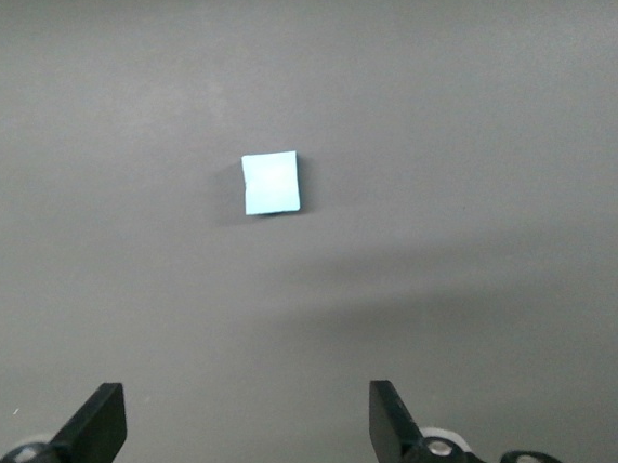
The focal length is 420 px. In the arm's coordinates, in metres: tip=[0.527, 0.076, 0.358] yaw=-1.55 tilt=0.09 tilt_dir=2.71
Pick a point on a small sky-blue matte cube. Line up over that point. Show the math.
Small sky-blue matte cube: at (270, 174)
Spot straight below the gripper: (278, 249)
Error right in the image ≈ -0.006 m
Error up in the image ≈ 0.092 m
Image right, in the arm's axes = (cos(yaw), sin(yaw)) = (cos(-1.55), sin(-1.55)) = (0.021, -1.000)
Image up, in the arm's axes = (-sin(yaw), cos(yaw)) = (1.000, 0.021)
Move = error right × image right + error up × image up = -0.006 × (0.021, -1.000) + 0.092 × (1.000, 0.021) = (0.092, 0.008) m
Goal = tip + move = (0.527, 0.076) + (0.092, 0.008) = (0.619, 0.084) m
Length of the move = √(0.092² + 0.008²) = 0.092 m
Lined up before the move (within 0.02 m)? 0.092 ≥ 0.02, so no
